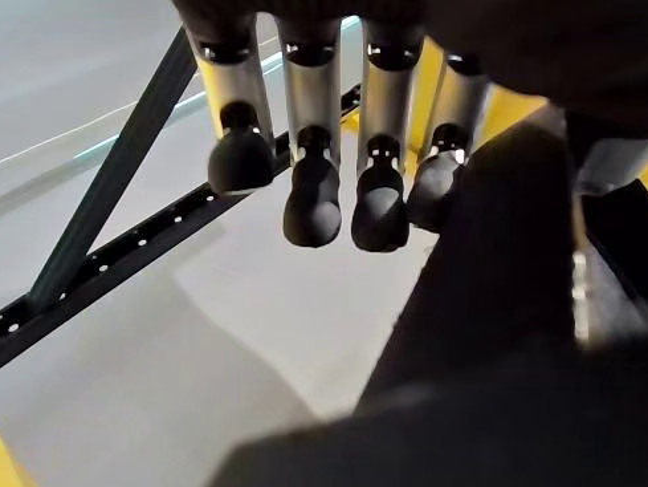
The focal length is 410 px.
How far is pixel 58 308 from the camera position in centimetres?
47.7

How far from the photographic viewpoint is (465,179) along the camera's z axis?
113 millimetres

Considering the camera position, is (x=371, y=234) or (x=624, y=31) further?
(x=371, y=234)

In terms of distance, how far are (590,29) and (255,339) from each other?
2.156 feet

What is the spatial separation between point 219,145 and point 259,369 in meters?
0.579

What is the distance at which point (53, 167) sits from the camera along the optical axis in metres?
0.775

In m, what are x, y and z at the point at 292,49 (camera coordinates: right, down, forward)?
(-0.008, -0.048, 0.106)

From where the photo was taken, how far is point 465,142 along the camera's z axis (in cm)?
14.3

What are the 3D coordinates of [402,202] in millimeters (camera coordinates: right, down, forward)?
(26, -13, 135)

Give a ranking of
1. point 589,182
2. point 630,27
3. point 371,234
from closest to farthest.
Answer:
point 630,27
point 589,182
point 371,234

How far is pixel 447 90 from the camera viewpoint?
0.140 m

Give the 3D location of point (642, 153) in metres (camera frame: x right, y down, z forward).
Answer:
(0.060, -0.017, 0.078)

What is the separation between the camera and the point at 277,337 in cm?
67.3

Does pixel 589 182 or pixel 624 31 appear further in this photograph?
pixel 589 182

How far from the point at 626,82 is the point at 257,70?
8.4 cm

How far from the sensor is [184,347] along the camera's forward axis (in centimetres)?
64.6

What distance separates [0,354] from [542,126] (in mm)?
535

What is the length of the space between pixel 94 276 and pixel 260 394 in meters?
0.288

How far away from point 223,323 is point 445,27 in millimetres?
656

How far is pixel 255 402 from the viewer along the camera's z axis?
0.619 meters

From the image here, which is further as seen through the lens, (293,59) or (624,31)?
(293,59)

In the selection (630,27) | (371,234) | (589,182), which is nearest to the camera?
(630,27)

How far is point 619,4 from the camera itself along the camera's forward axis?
0.048 metres
